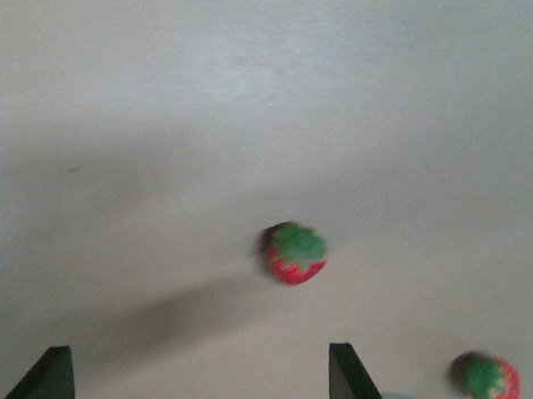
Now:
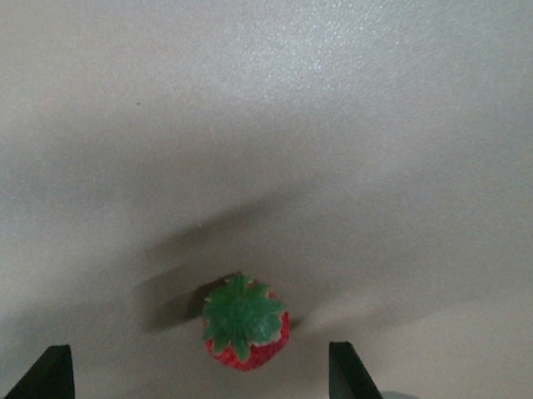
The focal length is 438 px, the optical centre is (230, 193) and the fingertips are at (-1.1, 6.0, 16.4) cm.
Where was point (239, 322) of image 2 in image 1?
[302, 248]
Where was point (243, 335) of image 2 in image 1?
[305, 256]
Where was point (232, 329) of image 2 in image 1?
[298, 252]
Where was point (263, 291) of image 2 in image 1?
[314, 231]
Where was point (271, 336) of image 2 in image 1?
[321, 258]
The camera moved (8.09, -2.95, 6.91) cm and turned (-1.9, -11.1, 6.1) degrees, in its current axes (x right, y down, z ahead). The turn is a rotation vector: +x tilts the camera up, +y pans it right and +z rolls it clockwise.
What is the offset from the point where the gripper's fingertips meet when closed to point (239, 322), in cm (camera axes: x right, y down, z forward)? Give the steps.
Same point in image 1: (302, 248)
Lens distortion: small
Without the rotation = (302, 248) rotated by (1.9, 11.1, -6.1) degrees = (398, 223)
Disparity in x = 398 − 239 = 159 px
Pixels from centre = 398 − 230 = 168 px
Depth = (focal length × move right − pixels from centre × move ahead) / disparity = (438 × 8.09 − 168 × 6.91) / 159 = (3543.42 − 1160.88) / 159 = 2382.54 / 159 = 15.0 cm
Right of the camera = (x − centre x) × depth / focal length = (239 − 230) × 15.0 / 438 = 0.3 cm
Down from the camera = (y − centre y) × depth / focal length = (322 − 193) × 15.0 / 438 = 4.4 cm
Offset = (right, down, depth) − fingertips = (0.3, 4.4, 15.0) − (-1.1, 6.0, 16.4) = (1.4, -1.6, -1.4) cm
Between the fingers? maybe
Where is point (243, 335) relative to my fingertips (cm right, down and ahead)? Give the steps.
Same point in image 1: (305, 256)
Lens distortion: small
Without the rotation = (305, 256) rotated by (1.9, 11.1, -6.1) degrees = (402, 231)
Disparity in x = 402 − 243 = 159 px
Pixels from centre = 402 − 230 = 172 px
Depth = (focal length × move right − pixels from centre × move ahead) / disparity = (438 × 8.09 − 172 × 6.91) / 159 = (3543.42 − 1188.52) / 159 = 2354.9 / 159 = 14.8 cm
Right of the camera = (x − centre x) × depth / focal length = (243 − 230) × 14.8 / 438 = 0.4 cm
Down from the camera = (y − centre y) × depth / focal length = (335 − 193) × 14.8 / 438 = 4.8 cm
Offset = (right, down, depth) − fingertips = (0.4, 4.8, 14.8) − (-1.1, 6.0, 16.4) = (1.5, -1.2, -1.6) cm
Between the fingers? maybe
